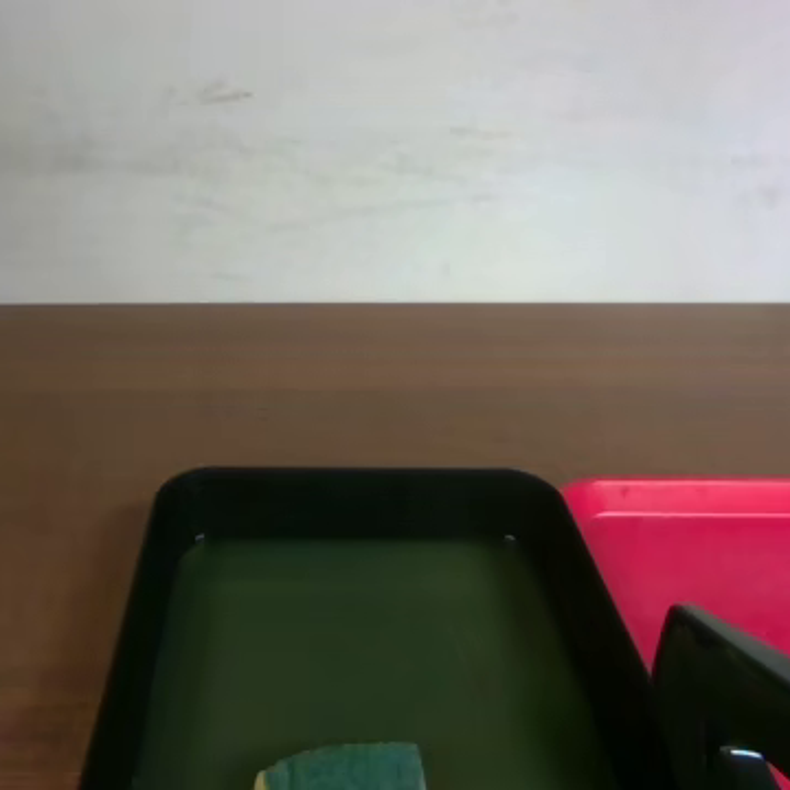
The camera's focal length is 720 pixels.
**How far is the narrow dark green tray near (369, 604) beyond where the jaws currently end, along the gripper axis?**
Around 175mm forward.

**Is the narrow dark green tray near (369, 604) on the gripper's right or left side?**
Looks like right.

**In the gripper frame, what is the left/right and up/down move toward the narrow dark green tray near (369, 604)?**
Shift 25mm right and 152mm down.

